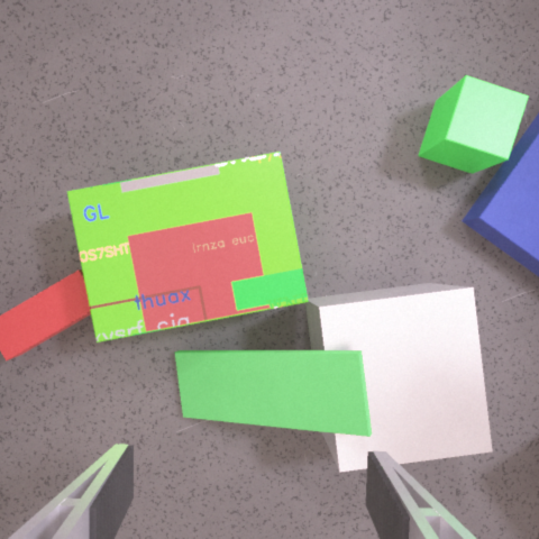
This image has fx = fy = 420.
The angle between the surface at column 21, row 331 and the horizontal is 0 degrees.
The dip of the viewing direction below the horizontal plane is 86 degrees.
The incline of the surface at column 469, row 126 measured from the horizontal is 0 degrees.
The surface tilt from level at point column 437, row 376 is 0 degrees.
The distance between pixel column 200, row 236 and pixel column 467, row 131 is 18.2 cm.
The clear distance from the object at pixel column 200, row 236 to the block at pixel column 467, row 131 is 10.7 cm.
